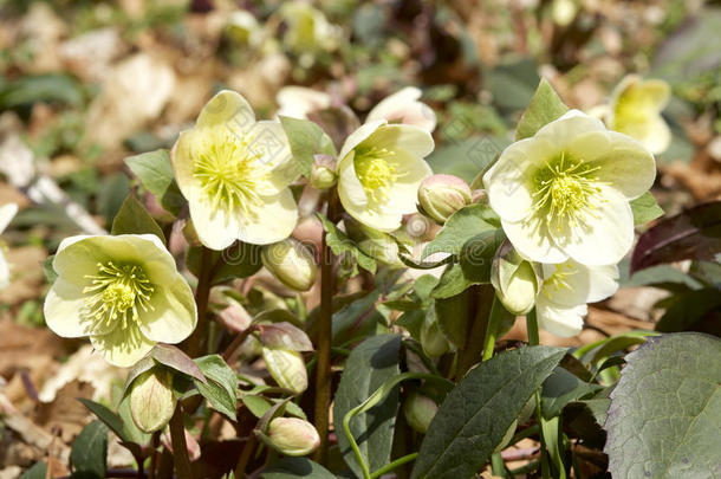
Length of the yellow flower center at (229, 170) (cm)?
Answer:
3.8
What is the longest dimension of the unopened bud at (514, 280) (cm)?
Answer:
2.6
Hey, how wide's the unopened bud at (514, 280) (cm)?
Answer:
1.7
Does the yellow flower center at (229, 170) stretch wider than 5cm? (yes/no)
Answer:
no
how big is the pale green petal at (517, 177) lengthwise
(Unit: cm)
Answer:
3.2
